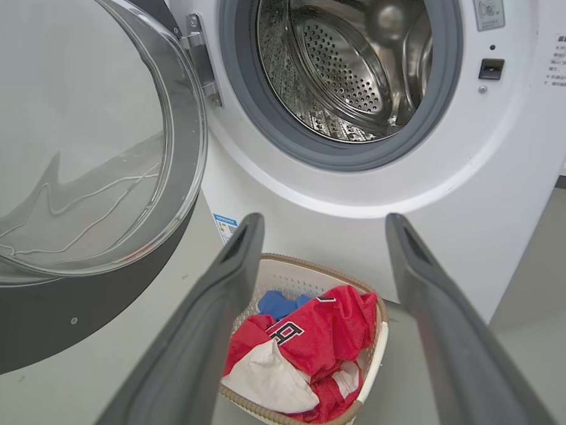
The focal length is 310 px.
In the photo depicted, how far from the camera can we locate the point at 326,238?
1.931 ft

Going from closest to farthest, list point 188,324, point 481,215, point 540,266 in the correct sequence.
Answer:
1. point 188,324
2. point 481,215
3. point 540,266

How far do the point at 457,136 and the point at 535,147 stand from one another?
87 millimetres

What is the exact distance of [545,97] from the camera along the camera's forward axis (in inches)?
11.03

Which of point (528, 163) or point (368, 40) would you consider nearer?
point (528, 163)

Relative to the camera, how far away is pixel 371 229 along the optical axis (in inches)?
20.36

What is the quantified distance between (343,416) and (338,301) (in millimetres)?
174

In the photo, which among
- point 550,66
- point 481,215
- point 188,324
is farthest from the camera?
point 481,215

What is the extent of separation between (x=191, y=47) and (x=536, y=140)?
0.49 meters

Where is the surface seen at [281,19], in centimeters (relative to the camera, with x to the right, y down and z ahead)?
(-0.5, -46.8, 73.7)

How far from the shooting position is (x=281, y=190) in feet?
1.91

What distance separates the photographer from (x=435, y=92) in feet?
1.15

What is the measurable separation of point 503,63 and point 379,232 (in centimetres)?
29.6

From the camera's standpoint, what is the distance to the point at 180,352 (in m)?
0.07

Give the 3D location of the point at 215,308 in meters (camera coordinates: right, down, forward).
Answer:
(-0.017, 0.024, 0.079)

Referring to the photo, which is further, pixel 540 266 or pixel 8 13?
pixel 540 266

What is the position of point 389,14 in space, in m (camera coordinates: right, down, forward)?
(0.233, -0.439, 0.642)

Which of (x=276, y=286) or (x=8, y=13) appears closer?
(x=8, y=13)

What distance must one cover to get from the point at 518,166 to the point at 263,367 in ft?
1.46

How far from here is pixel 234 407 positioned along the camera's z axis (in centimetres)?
54.9

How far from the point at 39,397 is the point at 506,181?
887 mm

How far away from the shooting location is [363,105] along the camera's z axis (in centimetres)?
78.8

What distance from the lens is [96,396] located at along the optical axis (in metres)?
0.61
